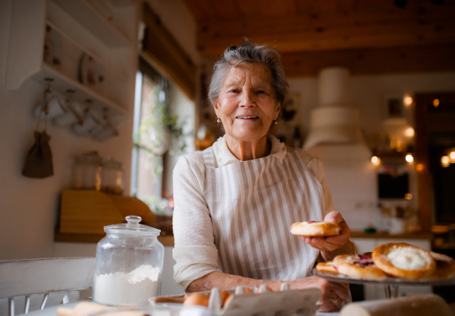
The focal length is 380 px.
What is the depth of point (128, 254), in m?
0.93
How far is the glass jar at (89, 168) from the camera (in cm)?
216.8
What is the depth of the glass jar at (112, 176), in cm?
238.1
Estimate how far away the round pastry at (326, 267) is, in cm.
80.7
